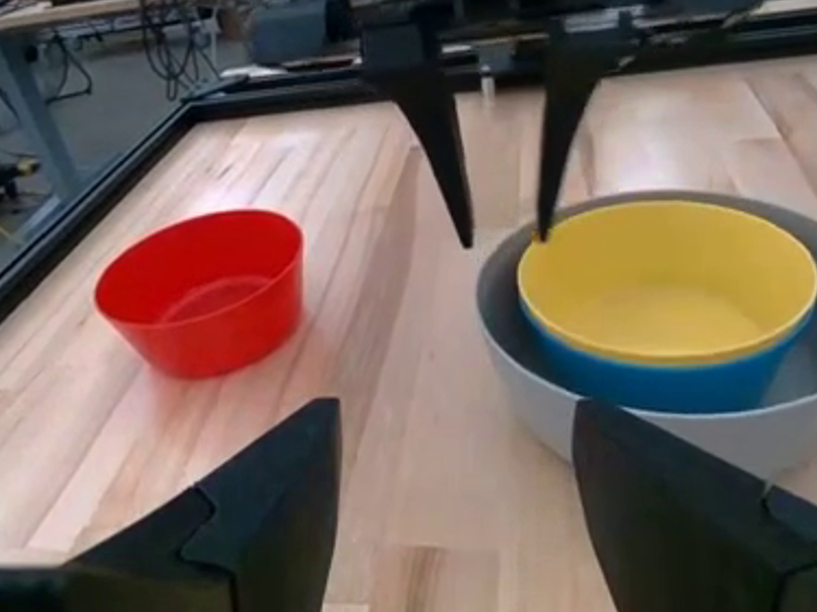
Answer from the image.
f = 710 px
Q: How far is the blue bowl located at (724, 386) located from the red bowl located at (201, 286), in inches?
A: 12.1 in
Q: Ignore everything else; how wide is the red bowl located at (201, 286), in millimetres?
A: 109 mm
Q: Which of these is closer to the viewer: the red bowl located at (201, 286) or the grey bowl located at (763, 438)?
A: the grey bowl
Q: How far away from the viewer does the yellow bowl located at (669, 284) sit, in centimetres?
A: 33.9 cm
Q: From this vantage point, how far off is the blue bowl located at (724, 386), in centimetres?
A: 25.6 cm
